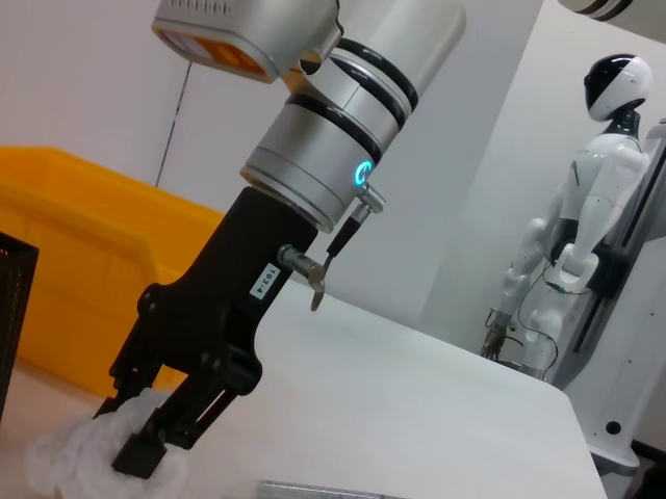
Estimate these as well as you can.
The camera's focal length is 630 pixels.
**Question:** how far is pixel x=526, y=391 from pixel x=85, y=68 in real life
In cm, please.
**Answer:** About 59.6 cm.

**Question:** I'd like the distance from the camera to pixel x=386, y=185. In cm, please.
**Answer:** About 82.8 cm.

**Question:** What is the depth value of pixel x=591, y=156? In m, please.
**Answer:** About 1.960 m.

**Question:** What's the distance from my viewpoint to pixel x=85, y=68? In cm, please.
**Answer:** About 65.3 cm.

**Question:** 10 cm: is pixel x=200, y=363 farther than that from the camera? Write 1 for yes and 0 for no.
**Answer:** 1

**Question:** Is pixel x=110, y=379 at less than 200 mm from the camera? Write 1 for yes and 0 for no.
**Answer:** 0

